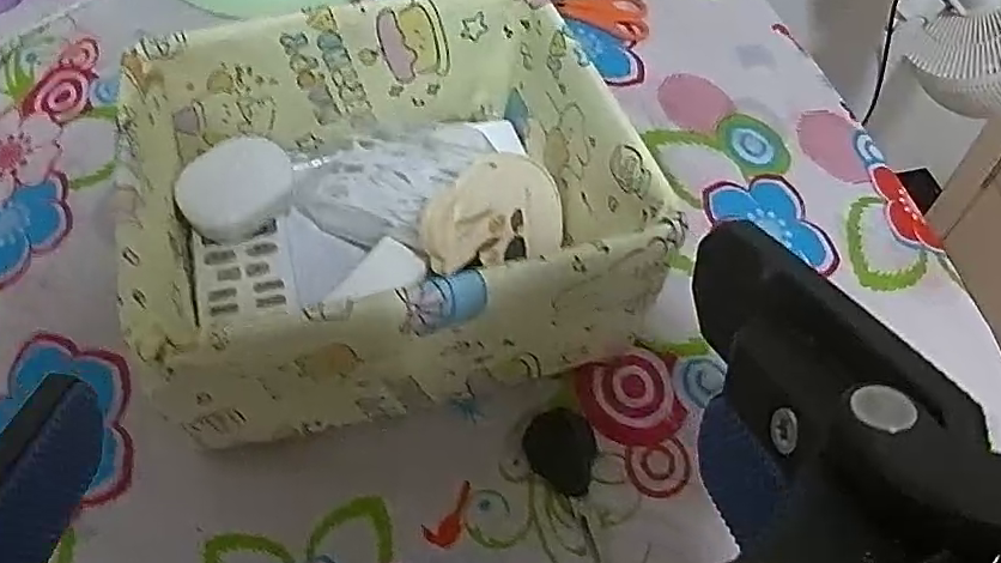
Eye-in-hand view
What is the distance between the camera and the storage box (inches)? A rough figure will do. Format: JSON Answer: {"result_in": 14}
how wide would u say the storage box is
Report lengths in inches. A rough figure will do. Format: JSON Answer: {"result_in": 8}
